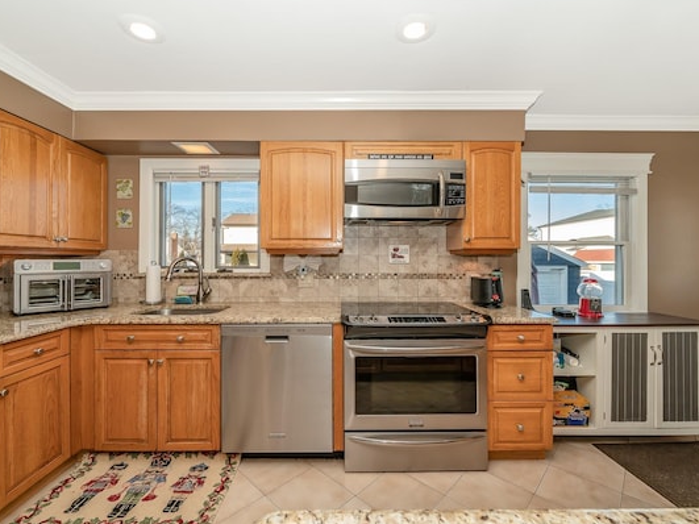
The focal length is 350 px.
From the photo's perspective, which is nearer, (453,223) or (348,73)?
(348,73)

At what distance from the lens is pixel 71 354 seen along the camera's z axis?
82.2 inches

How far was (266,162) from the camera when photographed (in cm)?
249

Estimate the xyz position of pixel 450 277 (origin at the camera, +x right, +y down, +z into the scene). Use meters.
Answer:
(0.84, 0.13, 2.91)

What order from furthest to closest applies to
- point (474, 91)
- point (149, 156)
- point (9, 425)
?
point (149, 156) > point (474, 91) > point (9, 425)

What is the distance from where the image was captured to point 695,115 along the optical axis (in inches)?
113

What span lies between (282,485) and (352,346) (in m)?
0.88

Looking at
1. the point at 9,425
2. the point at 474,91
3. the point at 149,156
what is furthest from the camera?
the point at 149,156

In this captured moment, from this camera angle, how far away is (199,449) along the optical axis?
2.19m

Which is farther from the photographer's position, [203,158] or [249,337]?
[203,158]

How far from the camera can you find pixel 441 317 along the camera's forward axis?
220 cm

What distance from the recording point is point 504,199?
8.23 ft

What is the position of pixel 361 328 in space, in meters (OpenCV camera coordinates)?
(0.07, 0.41, 2.15)

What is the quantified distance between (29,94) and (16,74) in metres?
0.12

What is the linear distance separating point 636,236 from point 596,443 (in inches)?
67.6

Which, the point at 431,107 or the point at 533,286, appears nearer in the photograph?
the point at 431,107

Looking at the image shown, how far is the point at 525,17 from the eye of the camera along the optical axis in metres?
1.70

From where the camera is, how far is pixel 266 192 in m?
2.49

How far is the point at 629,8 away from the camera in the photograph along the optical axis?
1658 mm

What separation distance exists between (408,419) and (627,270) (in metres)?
2.38

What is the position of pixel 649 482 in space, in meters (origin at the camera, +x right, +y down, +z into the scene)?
(1.75, 1.29, 2.05)

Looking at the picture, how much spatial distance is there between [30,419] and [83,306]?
31.9 inches

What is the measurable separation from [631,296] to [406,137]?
2378 mm
